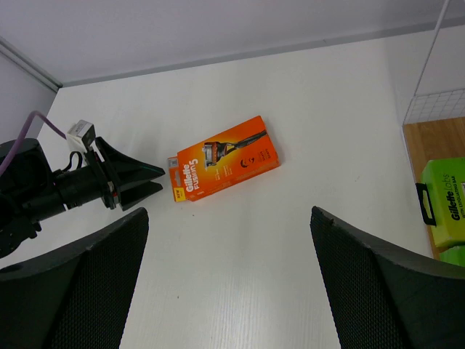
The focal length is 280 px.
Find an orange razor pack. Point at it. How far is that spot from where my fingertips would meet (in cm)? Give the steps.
Where the fingertips would meet: pixel (227, 214), depth ~ 14.9 cm
Orange razor pack: pixel (237, 154), depth ~ 50.2 cm
Forward = object depth - fingertip depth = 50.2 - 14.9 = 35.3 cm
Right of the fingertips ~ 1.4 cm
Down from the fingertips ~ -5.7 cm
Straight-line distance = sqrt(forward**2 + right**2 + down**2) = sqrt(35.3**2 + 1.4**2 + (-5.7)**2) = 35.8 cm
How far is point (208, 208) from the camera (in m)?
0.507
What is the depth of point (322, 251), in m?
0.131
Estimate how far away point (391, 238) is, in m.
0.389
